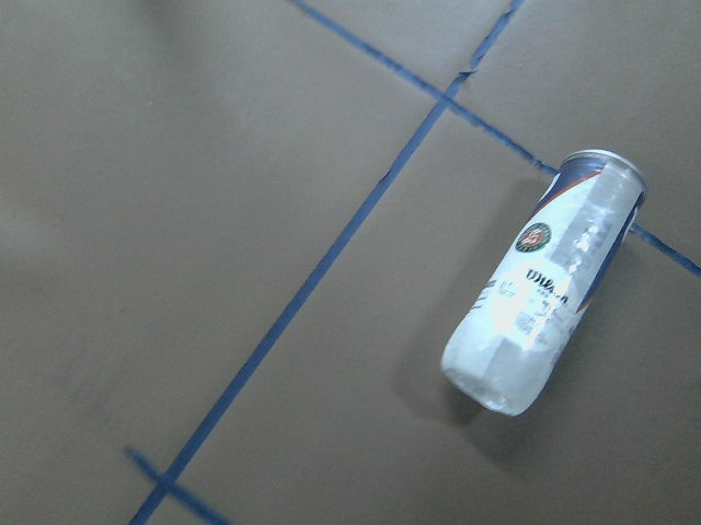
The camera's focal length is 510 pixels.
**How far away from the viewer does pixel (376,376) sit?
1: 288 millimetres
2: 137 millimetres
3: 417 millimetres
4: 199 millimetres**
3: 417 millimetres

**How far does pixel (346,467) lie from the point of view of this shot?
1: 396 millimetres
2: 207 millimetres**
1: 396 millimetres

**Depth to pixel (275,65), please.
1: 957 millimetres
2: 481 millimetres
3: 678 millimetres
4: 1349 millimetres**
2: 481 millimetres

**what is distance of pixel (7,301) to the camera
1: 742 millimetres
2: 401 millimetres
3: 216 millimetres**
2: 401 millimetres

